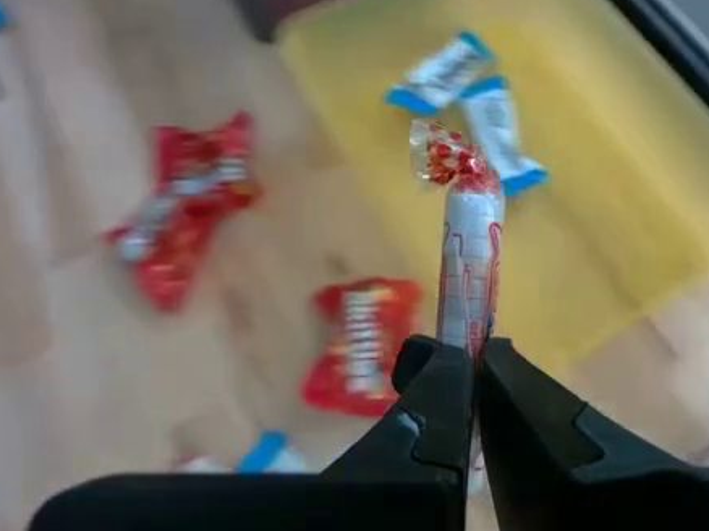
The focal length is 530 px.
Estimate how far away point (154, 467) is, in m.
0.288
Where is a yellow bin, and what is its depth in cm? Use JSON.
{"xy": [659, 201], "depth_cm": 34.3}
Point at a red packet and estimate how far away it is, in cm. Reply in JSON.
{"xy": [368, 306], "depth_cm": 30.2}
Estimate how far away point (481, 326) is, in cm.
10.4
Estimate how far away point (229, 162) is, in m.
0.336
